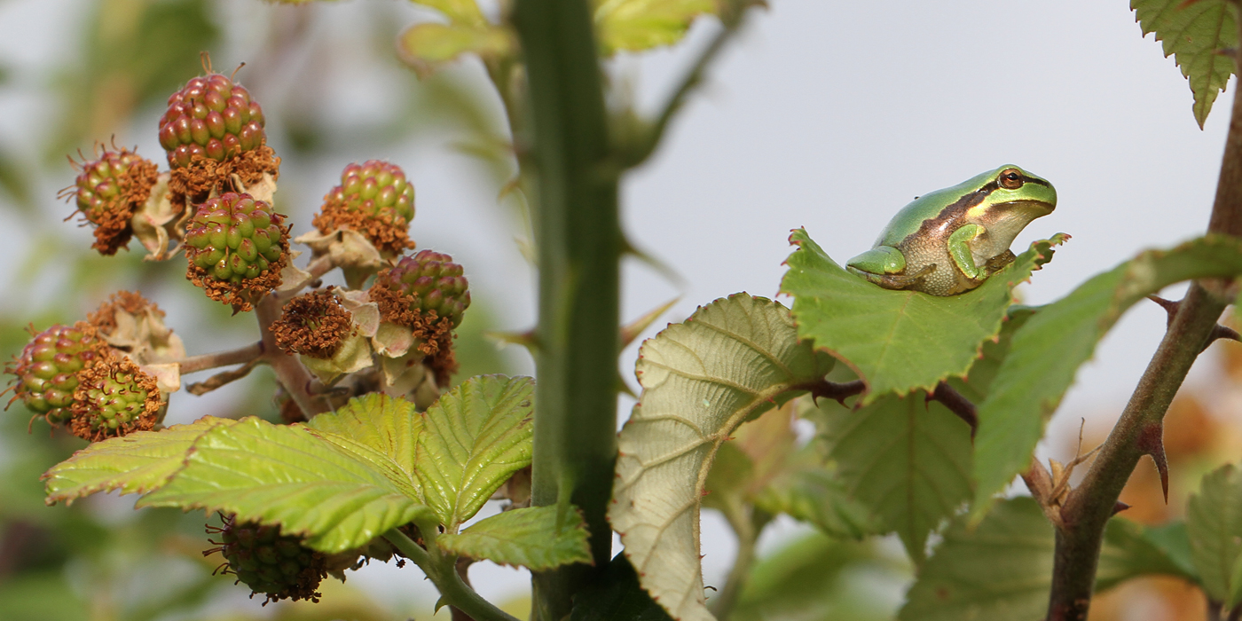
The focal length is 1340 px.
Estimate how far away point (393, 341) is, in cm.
16.1
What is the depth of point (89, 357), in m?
0.16
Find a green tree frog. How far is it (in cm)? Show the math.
Pixel: (955, 233)
Edges: (866, 279), (1049, 184)
Span in pixels = √((1049 − 866)² + (279 − 184)²) = 206 px
Physical span ≈ 3.1 cm
Depth = focal length × physical span / span in pixels = 1340 × 3.1 / 206 = 20.2 cm
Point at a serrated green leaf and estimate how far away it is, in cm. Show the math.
Pixel: (294, 484)
Edges: (139, 499), (430, 512)
Span in pixels = √((430 − 139)² + (512 − 499)²) = 291 px
Physical span ≈ 3.0 cm
Depth = focal length × physical span / span in pixels = 1340 × 3.0 / 291 = 13.8 cm
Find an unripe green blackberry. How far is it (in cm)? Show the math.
Pixel: (270, 561)
Edges: (208, 530), (318, 585)
Span in pixels = √((318 − 208)² + (585 − 530)²) = 123 px
Physical span ≈ 1.4 cm
Depth = focal length × physical span / span in pixels = 1340 × 1.4 / 123 = 15.3 cm
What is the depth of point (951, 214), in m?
0.21
